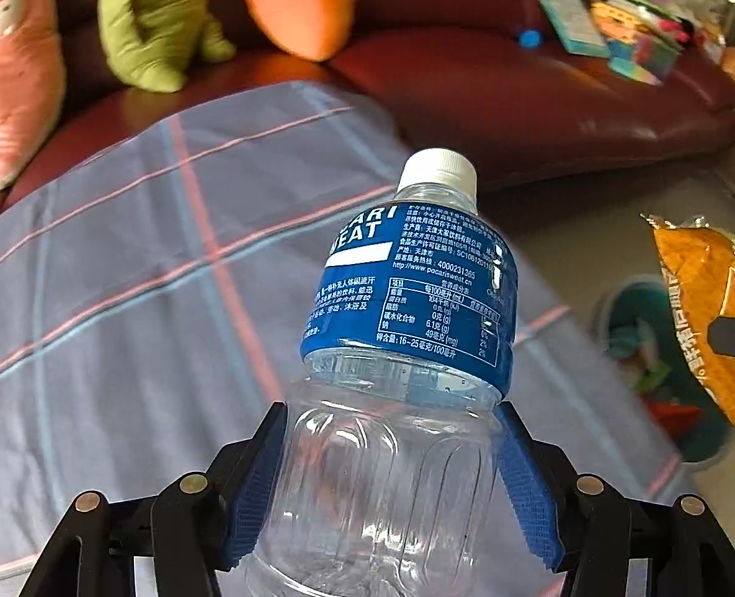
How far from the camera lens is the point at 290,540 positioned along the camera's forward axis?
0.082 metres

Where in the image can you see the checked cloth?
(89, 297)

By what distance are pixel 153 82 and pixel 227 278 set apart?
0.537 metres

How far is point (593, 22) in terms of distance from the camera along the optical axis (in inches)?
35.14

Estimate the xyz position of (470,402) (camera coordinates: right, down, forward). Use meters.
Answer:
(0.025, 0.025, 0.087)

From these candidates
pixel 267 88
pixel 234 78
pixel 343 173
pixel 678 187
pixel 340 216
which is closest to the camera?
pixel 340 216

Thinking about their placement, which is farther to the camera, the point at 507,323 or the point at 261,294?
the point at 261,294

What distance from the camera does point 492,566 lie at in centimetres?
15.8

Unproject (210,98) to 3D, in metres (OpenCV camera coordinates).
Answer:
(-0.258, -0.326, 0.520)

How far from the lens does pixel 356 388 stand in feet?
0.292

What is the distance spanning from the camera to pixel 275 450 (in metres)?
0.090

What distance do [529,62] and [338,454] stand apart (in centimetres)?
95.4

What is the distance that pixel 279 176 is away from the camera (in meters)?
0.321

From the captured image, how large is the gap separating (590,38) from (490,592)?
1.422 metres

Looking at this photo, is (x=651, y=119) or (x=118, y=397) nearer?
(x=118, y=397)

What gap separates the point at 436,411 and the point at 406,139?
502 mm

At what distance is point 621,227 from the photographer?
1.020m

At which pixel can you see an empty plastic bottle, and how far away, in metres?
[400,383], 0.085 metres

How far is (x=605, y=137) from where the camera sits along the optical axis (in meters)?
0.626
